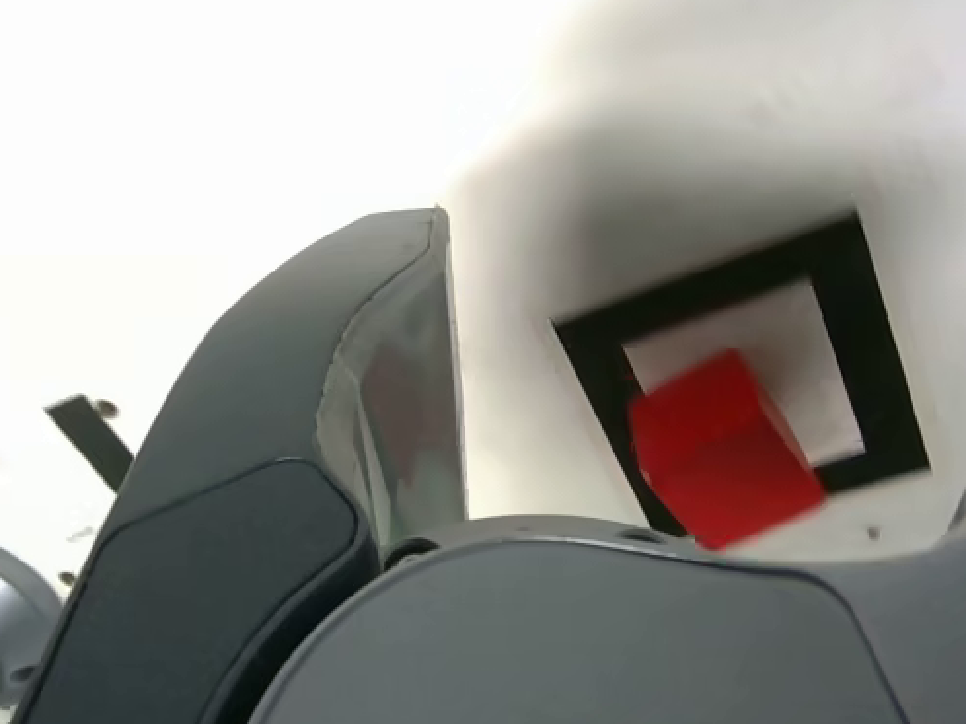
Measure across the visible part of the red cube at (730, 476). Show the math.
Actual size ≈ 5.4 cm
Edge pixels: (672, 377), (763, 531)
Size in the image = √((763 − 672)² + (531 − 377)²) = 179 px
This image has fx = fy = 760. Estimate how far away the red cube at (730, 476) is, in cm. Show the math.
Depth = focal length × actual size ÷ size in the image = 760 × 5.4 ÷ 179 = 22.9 cm
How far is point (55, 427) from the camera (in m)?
0.293
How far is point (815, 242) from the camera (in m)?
0.229
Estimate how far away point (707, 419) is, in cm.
23.0
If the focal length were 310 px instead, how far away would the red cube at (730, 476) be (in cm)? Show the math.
Depth = focal length × actual size ÷ size in the image = 310 × 5.4 ÷ 179 = 9.4 cm
